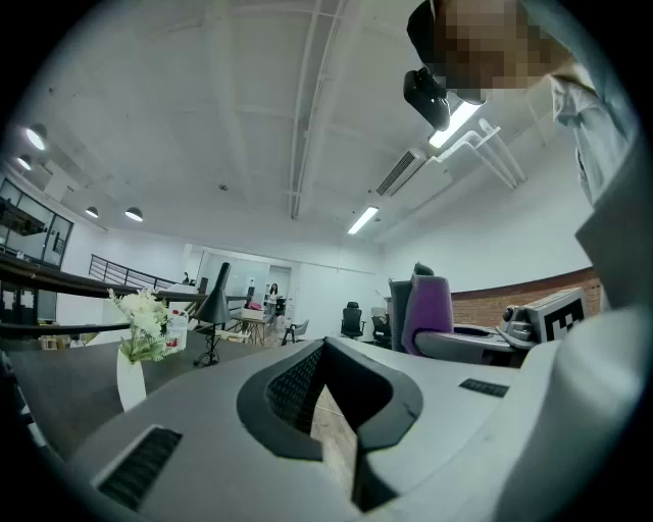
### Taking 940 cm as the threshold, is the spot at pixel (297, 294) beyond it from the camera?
No.

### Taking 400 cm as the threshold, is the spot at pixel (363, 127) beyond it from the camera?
No.

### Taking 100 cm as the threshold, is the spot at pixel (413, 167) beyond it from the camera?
Yes.

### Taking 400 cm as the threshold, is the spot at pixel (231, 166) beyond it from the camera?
No.

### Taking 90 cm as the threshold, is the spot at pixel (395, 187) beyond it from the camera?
Yes.

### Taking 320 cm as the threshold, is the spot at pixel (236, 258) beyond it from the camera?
Yes.

